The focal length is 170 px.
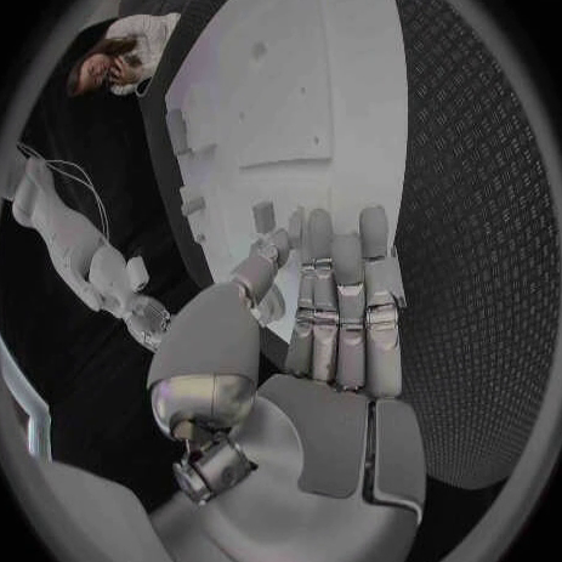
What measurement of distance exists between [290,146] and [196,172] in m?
0.201

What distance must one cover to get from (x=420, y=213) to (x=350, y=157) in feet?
0.188

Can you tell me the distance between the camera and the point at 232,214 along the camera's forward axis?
0.211 metres

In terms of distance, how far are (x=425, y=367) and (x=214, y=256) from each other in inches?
14.05

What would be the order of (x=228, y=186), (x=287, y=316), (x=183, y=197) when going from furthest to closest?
1. (x=183, y=197)
2. (x=287, y=316)
3. (x=228, y=186)

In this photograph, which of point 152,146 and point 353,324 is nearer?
point 353,324

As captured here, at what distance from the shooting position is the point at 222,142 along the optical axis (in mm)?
165

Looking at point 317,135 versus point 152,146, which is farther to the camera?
point 152,146

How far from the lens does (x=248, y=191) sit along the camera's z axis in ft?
0.571

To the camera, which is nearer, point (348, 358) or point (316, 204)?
point (348, 358)

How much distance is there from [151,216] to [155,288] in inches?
11.63

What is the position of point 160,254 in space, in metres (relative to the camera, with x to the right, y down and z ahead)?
(-0.596, -0.107, 0.695)

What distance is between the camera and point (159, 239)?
2.206ft

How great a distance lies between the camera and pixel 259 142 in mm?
129

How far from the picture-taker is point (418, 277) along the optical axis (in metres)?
0.102

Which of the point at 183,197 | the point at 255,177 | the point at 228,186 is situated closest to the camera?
the point at 255,177

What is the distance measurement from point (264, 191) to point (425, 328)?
18.4 centimetres

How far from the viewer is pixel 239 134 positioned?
13.8cm

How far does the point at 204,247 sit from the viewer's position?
32.2 centimetres

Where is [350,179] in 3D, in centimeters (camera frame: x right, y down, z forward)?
(4.9, -5.8, 10.4)

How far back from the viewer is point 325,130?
0.092 metres

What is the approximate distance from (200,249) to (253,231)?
0.250 metres

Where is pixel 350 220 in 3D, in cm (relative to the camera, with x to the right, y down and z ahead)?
(5.3, -3.7, 11.9)
